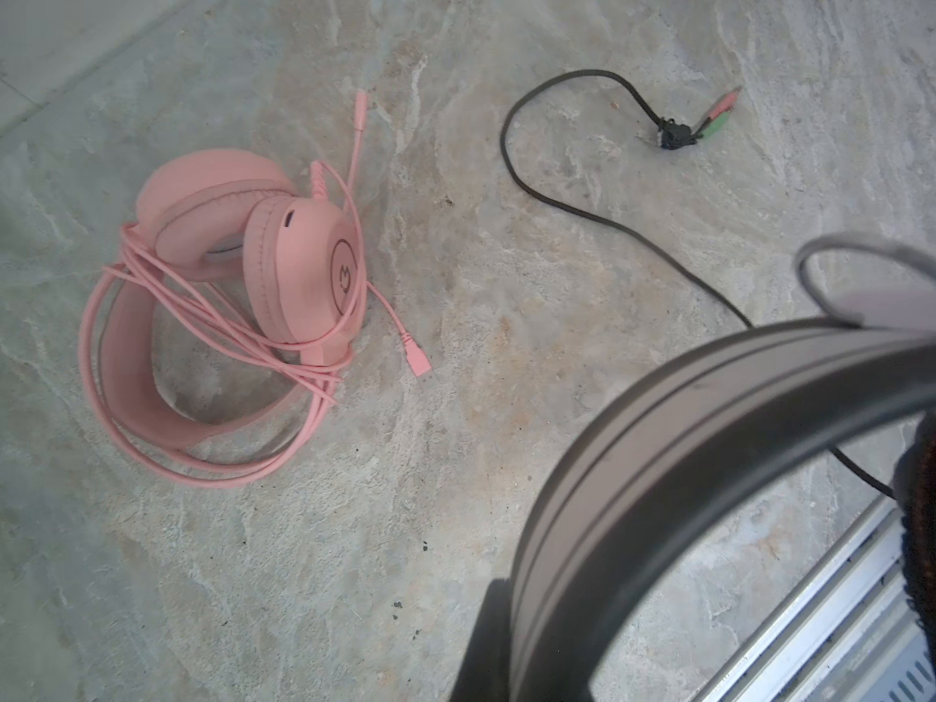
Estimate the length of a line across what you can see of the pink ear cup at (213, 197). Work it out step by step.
Physical span ≈ 8.3 cm
Edge pixels: (168, 262), (246, 152)
Span in pixels = √((246 - 168)² + (262 - 152)²) = 135 px
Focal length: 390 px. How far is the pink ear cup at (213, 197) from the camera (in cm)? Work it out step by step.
Distance = focal length · physical span / span in pixels = 390 · 8.3 / 135 = 24.0 cm
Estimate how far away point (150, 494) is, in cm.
31.5
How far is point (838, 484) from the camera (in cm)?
34.3
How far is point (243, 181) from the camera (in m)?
0.252
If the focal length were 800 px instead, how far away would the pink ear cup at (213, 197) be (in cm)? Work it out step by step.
Distance = focal length · physical span / span in pixels = 800 · 8.3 / 135 = 49.2 cm
